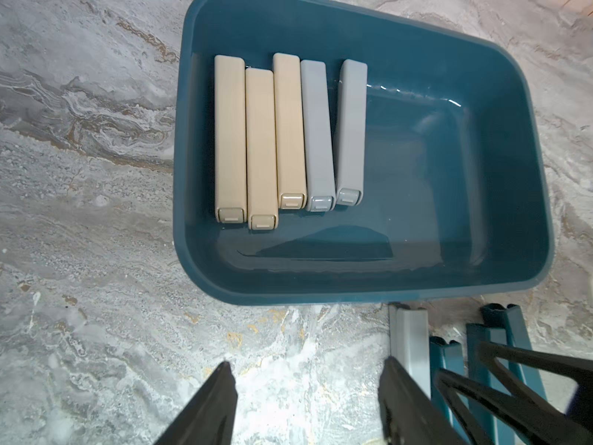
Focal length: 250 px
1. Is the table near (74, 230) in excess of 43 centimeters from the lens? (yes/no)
no
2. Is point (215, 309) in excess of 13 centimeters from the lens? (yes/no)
yes
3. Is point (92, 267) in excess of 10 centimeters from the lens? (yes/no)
yes
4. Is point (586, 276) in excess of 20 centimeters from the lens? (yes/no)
yes
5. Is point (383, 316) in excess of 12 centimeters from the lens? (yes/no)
yes
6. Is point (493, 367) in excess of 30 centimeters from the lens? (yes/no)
no
